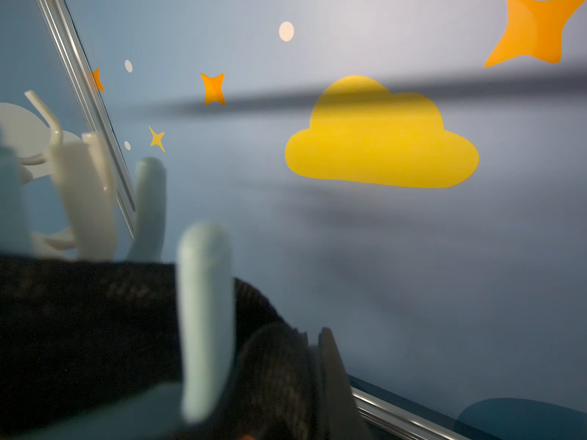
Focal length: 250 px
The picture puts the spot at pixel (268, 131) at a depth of 38.4 centimetres.
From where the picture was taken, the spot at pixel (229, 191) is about 47.9 centimetres away.
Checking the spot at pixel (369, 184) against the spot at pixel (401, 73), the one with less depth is the spot at pixel (401, 73).
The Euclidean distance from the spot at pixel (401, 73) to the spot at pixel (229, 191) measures 33.8 centimetres.
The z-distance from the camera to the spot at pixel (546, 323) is 30.9 centimetres.
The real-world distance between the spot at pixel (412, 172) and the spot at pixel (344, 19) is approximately 19.0 centimetres.
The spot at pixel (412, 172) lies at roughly 31.3 centimetres from the camera.
